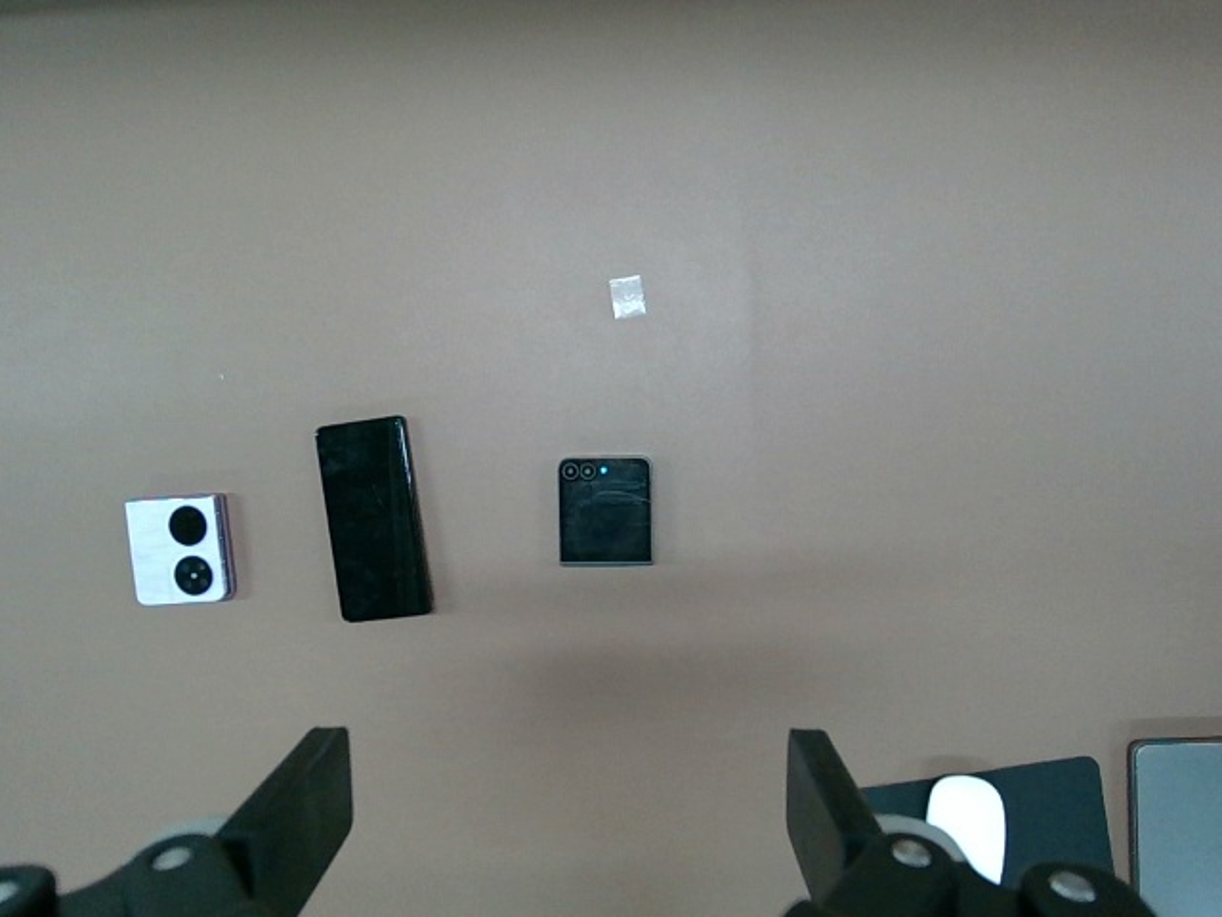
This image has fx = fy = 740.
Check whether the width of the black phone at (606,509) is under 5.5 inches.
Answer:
Yep.
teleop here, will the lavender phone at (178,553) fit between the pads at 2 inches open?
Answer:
Nope.
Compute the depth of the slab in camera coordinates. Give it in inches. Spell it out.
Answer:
Twenty-three inches.
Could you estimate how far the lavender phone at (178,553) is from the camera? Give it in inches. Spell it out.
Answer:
Twenty-three inches.
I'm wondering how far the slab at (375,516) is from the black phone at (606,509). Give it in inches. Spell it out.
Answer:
Seven inches.
